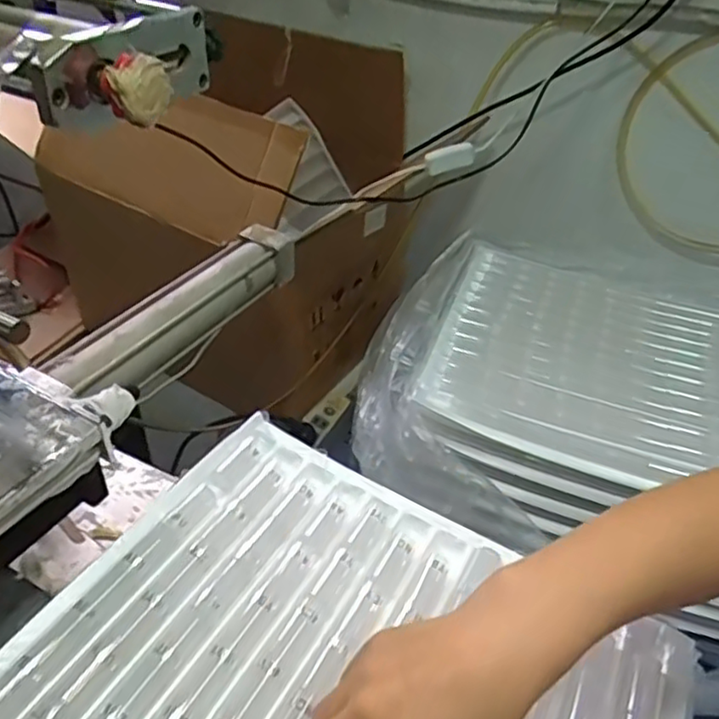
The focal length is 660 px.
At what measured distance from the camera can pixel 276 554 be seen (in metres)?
0.431

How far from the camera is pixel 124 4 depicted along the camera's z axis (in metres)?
0.445

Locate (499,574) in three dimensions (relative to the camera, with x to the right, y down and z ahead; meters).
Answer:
(0.066, 0.102, 0.313)

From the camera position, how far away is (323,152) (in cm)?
107.9

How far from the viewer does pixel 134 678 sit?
0.363 meters

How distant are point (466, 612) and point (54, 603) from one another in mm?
245

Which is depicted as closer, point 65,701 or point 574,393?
point 65,701

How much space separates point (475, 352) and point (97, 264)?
68.6cm

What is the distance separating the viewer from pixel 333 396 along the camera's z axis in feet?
3.377

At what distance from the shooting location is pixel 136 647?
375 millimetres

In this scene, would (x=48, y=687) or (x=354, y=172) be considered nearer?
(x=48, y=687)

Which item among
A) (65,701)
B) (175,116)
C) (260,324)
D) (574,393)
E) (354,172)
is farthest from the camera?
(354,172)

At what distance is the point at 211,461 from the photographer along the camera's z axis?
0.480 meters

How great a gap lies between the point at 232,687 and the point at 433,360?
0.412m

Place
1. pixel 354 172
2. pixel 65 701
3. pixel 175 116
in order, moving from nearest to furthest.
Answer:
pixel 65 701 → pixel 175 116 → pixel 354 172

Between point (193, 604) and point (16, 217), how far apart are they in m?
1.302

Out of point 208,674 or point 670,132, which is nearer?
point 208,674

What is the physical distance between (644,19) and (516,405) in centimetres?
54.6

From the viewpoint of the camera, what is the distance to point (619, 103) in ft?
3.045

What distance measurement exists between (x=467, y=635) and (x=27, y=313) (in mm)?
1207

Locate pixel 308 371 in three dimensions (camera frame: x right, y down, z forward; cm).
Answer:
(-7.7, 1.9, 101.0)

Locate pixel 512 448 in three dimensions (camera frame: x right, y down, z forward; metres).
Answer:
(0.145, 0.084, 0.623)

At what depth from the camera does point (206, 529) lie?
43.7 cm
